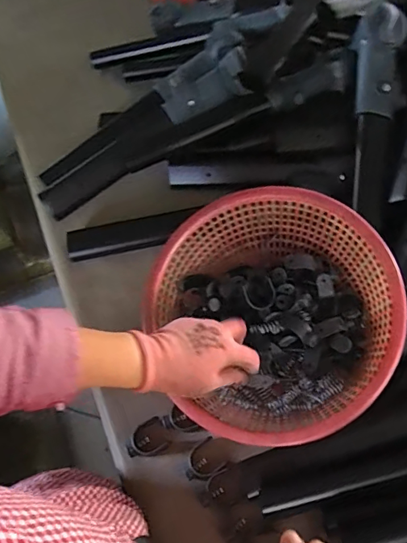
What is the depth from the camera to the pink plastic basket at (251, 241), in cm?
55.4
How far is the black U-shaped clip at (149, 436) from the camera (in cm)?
56.7
